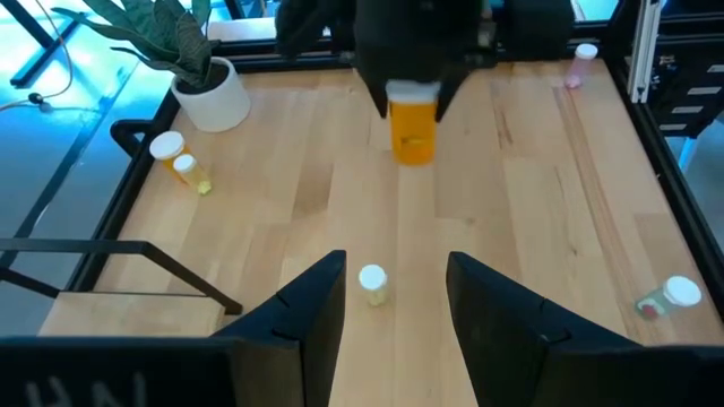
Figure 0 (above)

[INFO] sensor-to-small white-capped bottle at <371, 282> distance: 363 millimeters
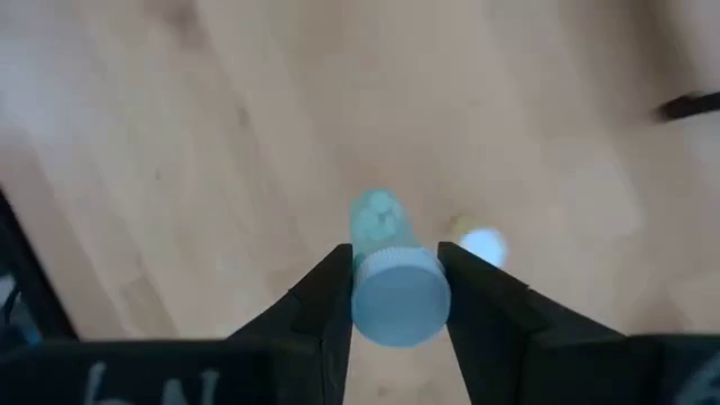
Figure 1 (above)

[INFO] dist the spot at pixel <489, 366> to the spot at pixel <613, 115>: 253 millimeters
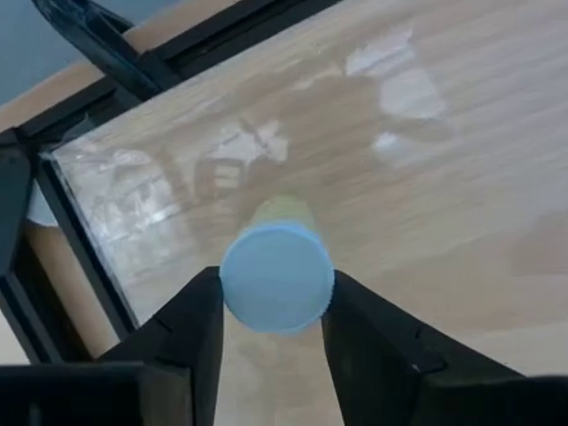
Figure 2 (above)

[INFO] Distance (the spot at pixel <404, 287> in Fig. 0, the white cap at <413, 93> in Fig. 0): 230 millimeters
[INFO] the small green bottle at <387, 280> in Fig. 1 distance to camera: 86 millimeters
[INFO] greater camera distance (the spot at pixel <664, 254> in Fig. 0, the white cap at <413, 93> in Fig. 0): the spot at pixel <664, 254> in Fig. 0
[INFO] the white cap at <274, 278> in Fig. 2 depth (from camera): 94 millimeters
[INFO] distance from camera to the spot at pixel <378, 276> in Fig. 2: 159 millimeters
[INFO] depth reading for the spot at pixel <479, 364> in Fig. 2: 64 millimeters
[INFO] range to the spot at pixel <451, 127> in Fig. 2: 146 millimeters
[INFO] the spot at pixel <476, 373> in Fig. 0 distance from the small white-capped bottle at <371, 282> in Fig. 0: 282 millimeters
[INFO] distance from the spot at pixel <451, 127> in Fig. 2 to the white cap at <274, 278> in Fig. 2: 89 millimeters
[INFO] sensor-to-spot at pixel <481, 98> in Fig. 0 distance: 572 millimeters
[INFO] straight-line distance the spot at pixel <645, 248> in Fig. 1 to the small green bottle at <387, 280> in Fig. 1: 262 millimeters
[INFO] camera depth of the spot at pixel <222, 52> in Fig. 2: 165 millimeters
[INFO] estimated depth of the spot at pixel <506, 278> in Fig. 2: 157 millimeters
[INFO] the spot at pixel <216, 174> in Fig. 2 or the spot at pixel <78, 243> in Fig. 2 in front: the spot at pixel <216, 174> in Fig. 2
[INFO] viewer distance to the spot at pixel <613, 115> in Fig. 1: 251 millimeters
